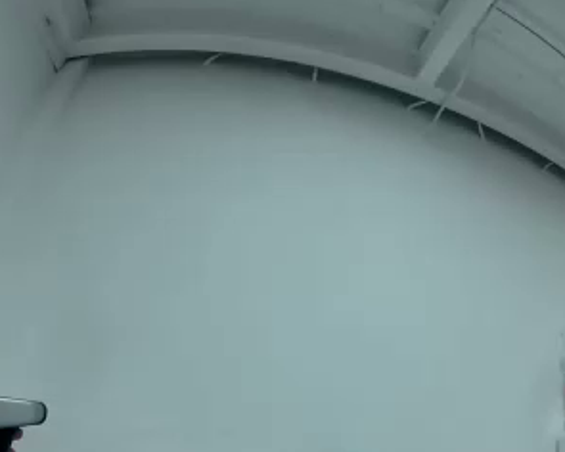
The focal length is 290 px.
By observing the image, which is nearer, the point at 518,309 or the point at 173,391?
the point at 173,391

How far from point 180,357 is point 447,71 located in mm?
1900

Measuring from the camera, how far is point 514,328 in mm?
1052

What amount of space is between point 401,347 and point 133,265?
1.047 metres

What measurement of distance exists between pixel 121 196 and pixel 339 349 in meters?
1.042

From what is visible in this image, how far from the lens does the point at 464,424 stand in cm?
81.9

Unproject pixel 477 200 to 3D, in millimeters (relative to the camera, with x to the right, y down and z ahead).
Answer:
(1016, -200, 1387)

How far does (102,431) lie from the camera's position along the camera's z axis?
0.738 meters

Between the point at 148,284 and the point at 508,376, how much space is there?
5.121 feet

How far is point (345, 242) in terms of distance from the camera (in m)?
1.154

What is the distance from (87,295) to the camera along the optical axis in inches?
37.91

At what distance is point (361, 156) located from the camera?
4.557ft

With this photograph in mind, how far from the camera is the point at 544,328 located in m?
1.073

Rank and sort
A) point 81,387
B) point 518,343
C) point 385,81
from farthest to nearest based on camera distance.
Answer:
point 385,81 → point 518,343 → point 81,387

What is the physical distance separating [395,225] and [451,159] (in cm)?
62.7

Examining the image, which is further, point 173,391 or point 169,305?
point 169,305

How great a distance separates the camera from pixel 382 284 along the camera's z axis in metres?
1.082

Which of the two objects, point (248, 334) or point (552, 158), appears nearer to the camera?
point (248, 334)

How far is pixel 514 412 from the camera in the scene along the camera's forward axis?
84.9 cm

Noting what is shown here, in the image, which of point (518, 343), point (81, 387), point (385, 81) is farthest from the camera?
point (385, 81)

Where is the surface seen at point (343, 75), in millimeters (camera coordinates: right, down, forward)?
(320, -880, 1687)

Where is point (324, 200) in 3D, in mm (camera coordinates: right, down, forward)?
(172, -110, 1239)

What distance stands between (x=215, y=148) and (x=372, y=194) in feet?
2.305
